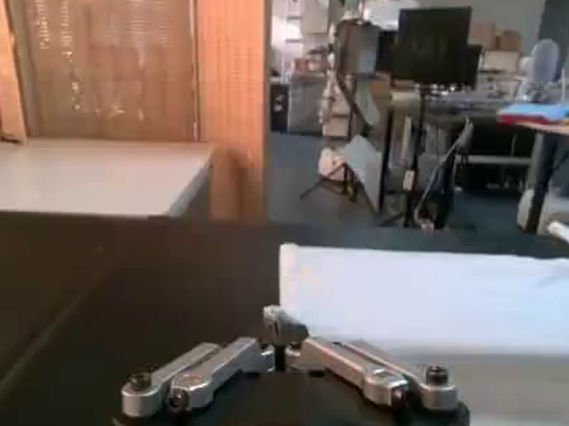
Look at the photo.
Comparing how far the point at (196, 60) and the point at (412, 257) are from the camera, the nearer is the point at (412, 257).
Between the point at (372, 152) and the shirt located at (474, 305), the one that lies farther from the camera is the point at (372, 152).
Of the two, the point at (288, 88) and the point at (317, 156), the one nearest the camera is the point at (317, 156).
